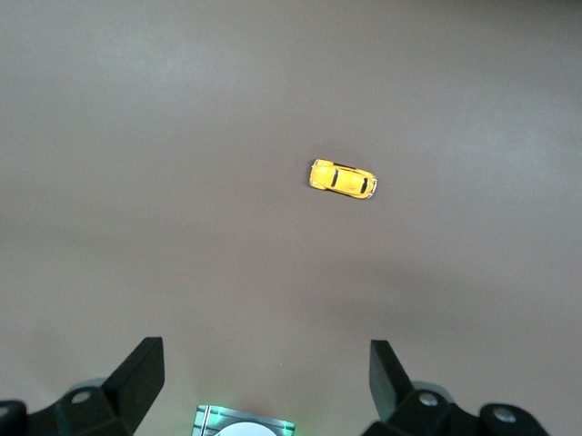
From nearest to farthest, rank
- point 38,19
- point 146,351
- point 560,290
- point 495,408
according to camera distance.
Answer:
point 495,408
point 146,351
point 38,19
point 560,290

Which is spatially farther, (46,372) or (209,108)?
(46,372)

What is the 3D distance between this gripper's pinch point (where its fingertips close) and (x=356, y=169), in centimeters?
45.8

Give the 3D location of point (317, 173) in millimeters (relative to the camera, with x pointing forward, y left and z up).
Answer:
(573, -40, 75)

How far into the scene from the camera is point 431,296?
0.640 metres

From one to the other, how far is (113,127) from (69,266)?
0.263 m

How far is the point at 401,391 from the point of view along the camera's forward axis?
0.113 meters

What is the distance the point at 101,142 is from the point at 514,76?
68.5 centimetres

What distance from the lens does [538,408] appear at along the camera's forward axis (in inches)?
26.97

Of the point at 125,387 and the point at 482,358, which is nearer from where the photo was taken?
the point at 125,387

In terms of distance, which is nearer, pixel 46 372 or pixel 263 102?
pixel 263 102

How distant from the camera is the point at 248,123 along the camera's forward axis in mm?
578

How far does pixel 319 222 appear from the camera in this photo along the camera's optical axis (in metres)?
0.612

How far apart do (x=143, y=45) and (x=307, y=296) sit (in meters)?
0.500

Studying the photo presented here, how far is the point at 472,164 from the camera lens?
592mm

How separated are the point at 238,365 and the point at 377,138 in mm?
488

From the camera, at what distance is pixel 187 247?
620 mm

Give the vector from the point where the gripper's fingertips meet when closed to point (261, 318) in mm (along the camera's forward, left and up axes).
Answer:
(484, 48, -123)

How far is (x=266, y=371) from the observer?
2.200 feet

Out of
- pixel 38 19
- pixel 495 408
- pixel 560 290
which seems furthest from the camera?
pixel 560 290

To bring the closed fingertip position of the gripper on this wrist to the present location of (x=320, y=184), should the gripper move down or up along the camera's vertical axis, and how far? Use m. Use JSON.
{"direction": "up", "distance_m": 0.116}

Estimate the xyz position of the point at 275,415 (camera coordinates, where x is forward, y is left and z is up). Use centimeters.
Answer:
(69.1, 3.6, -38.8)

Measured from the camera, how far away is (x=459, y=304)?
643 millimetres

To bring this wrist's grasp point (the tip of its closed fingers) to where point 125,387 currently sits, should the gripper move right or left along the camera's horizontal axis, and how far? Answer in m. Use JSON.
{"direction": "left", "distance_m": 0.045}

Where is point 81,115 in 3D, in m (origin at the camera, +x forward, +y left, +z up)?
(0.573, 0.348, 0.171)

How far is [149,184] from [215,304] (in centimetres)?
24.3

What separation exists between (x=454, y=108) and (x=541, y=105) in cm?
14.4
